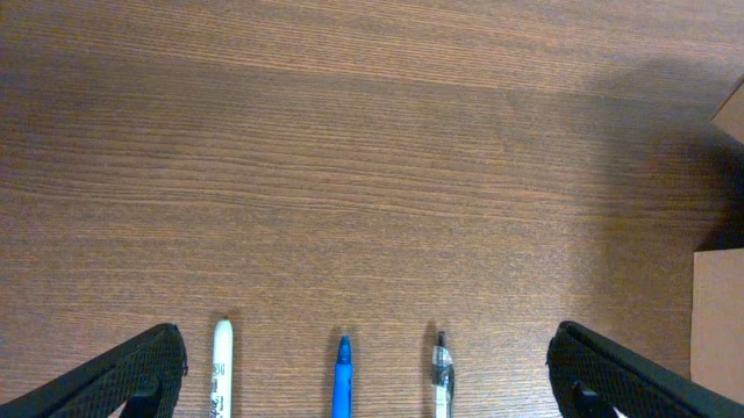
In the picture, is the marker located at (223, 331) further left or further right than the blue pen located at (344, 367)?
left
do the fingertips undershoot the marker located at (223, 331) when the gripper goes 20 centimeters forward?
no
